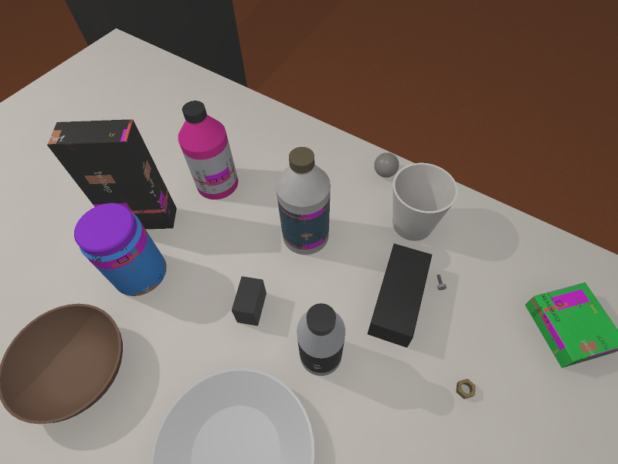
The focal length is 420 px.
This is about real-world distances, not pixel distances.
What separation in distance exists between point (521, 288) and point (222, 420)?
42.7 centimetres

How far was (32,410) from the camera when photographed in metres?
0.477

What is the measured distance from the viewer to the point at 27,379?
1.649 feet

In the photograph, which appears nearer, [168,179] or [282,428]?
[282,428]

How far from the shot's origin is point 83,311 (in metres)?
0.530

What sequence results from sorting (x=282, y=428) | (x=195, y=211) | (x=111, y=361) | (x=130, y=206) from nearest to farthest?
(x=282, y=428) < (x=111, y=361) < (x=130, y=206) < (x=195, y=211)

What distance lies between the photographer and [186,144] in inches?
22.58

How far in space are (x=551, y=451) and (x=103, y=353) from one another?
1.788 ft

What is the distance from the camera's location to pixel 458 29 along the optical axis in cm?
243.0

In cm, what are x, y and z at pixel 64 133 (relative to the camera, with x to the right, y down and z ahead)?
(-28.9, -11.6, 49.1)

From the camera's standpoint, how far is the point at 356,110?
6.811ft

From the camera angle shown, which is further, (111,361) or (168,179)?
(168,179)

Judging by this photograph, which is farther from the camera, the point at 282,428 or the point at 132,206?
the point at 132,206

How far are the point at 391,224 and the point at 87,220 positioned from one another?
1.354 ft

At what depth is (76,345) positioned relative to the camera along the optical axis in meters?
0.537

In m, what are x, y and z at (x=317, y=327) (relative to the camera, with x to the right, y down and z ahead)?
(0.009, 0.095, 0.414)

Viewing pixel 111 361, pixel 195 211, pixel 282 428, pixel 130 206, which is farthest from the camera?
pixel 195 211

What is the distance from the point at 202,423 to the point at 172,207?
0.314 metres

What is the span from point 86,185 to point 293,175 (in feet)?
0.911

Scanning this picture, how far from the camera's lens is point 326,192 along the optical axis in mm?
514

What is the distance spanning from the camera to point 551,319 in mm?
516

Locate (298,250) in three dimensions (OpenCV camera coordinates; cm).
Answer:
(-1.5, 2.6, 59.8)

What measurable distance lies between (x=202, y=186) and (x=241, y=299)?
211mm
